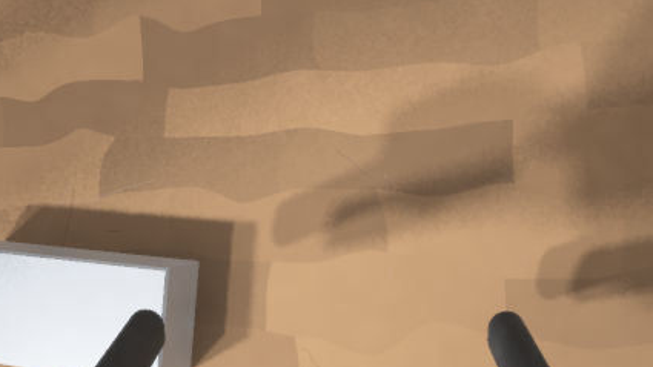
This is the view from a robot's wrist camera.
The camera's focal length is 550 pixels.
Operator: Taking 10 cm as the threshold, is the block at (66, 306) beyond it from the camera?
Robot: yes
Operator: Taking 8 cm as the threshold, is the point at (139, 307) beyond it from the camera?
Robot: yes
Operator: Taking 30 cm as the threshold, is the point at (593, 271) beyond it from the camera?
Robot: no
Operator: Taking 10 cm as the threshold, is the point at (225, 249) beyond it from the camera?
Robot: yes
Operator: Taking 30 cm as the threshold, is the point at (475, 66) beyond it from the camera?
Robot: no
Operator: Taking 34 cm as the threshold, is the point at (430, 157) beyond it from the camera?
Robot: no
